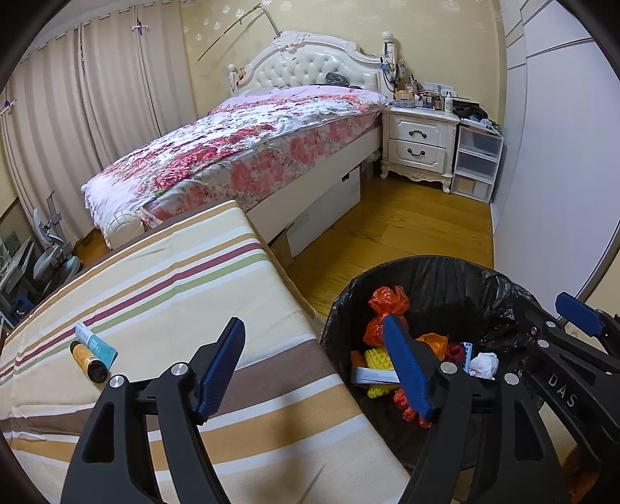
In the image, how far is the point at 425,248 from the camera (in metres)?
1.092

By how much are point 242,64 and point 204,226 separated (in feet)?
9.192

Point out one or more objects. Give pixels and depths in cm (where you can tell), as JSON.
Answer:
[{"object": "striped desk", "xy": [174, 279], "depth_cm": 21.7}, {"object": "tube", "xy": [97, 343]}]

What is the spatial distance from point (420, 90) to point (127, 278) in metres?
2.005

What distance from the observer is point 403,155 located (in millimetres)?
1459

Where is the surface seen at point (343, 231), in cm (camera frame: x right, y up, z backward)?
(16.4, 15.4, -126.0)

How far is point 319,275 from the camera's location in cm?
104.9

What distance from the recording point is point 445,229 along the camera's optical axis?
1.183 metres

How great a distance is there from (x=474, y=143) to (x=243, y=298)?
1.689 meters

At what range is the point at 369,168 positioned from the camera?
5.180ft

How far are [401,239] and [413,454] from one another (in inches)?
43.93

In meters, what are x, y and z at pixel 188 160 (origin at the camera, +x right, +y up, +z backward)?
(-0.345, 0.277, -0.554)

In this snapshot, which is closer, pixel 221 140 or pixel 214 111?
pixel 221 140

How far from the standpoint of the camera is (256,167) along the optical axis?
69.4 centimetres

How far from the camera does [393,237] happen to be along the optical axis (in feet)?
3.874

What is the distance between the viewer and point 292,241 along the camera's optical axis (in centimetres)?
108.7

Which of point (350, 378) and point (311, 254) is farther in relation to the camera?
point (311, 254)

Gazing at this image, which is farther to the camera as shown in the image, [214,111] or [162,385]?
[214,111]
